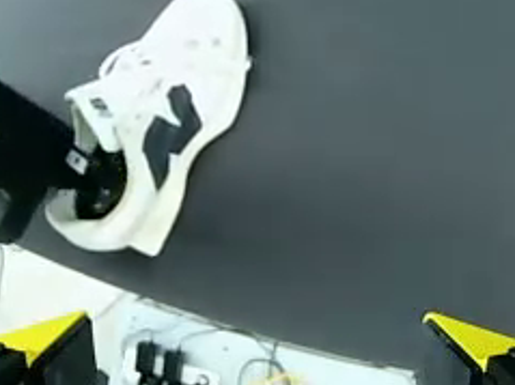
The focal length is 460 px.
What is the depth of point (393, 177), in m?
0.401
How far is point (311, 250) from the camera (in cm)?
41.4
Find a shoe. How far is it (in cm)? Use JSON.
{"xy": [162, 95], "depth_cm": 40.2}
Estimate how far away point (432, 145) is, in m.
0.395
